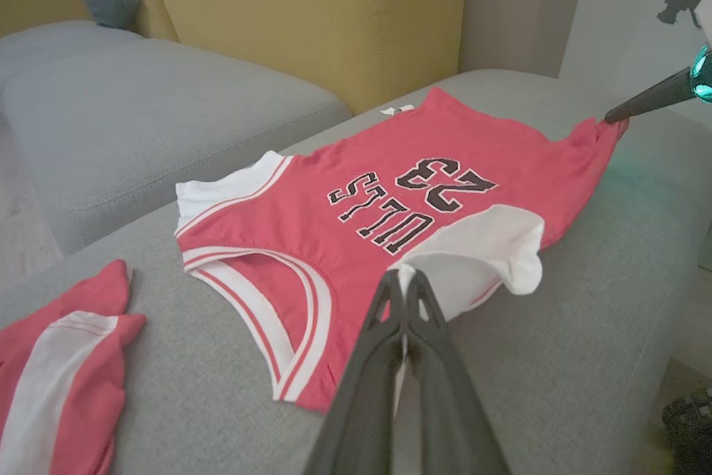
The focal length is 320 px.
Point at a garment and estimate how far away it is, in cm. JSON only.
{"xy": [430, 195], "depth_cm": 33.2}
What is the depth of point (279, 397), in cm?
20.5
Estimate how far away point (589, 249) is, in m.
0.303
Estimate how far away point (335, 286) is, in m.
0.257
